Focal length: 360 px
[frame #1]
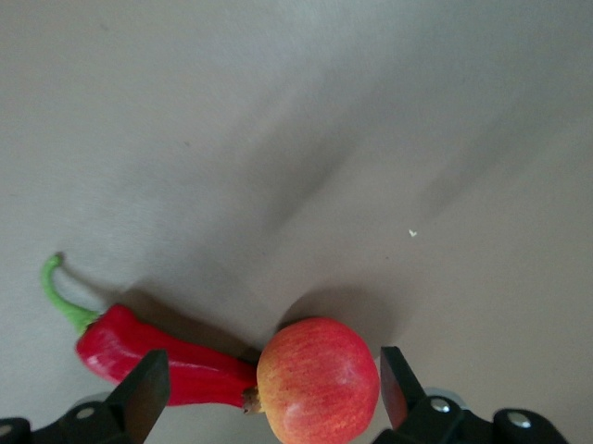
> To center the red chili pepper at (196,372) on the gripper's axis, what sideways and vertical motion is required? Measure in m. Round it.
Slide 0.06 meters to the left and 0.05 meters down.
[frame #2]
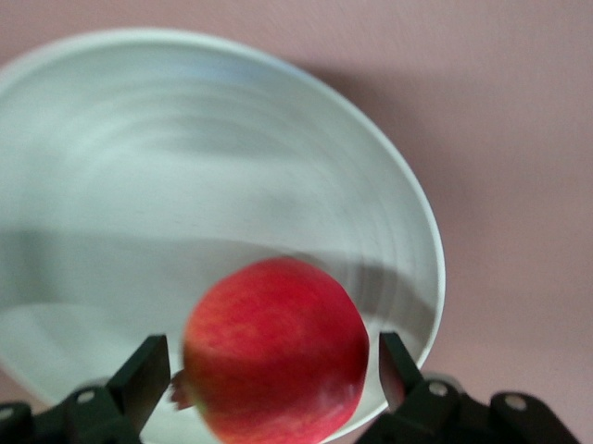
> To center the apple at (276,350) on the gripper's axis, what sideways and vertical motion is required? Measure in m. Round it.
0.00 meters to the right and 0.02 meters up should do it.
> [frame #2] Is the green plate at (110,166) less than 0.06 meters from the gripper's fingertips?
No
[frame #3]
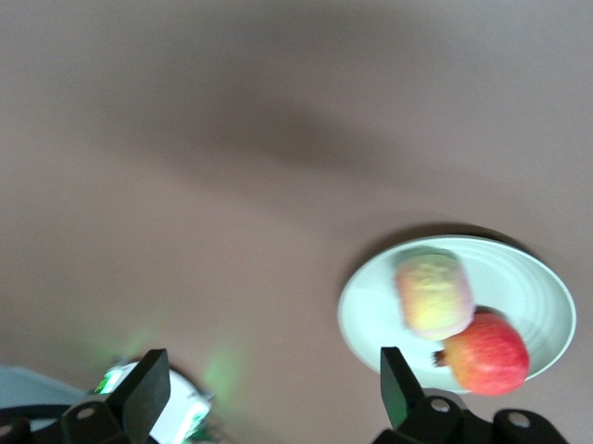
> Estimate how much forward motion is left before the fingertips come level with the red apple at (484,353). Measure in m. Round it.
Still 0.16 meters.
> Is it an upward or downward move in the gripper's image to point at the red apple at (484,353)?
The answer is down.
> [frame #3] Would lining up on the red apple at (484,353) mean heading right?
Yes
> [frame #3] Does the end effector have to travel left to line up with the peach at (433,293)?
No
